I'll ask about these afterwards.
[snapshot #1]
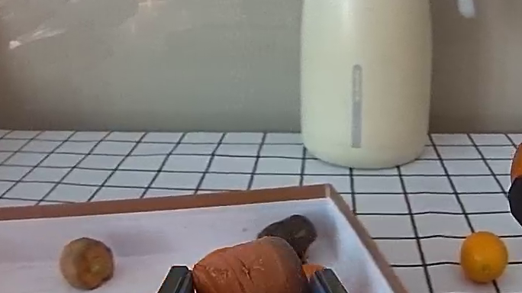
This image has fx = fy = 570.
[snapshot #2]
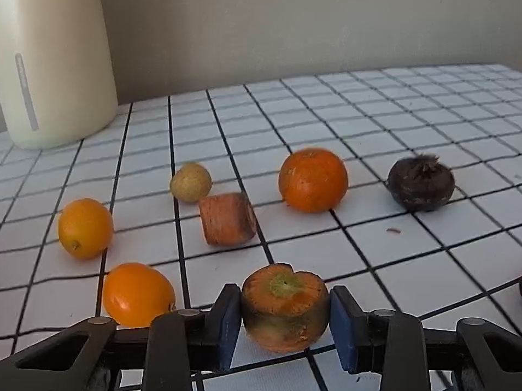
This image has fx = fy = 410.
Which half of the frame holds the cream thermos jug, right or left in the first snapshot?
right

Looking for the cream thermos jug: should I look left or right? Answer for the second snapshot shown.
left

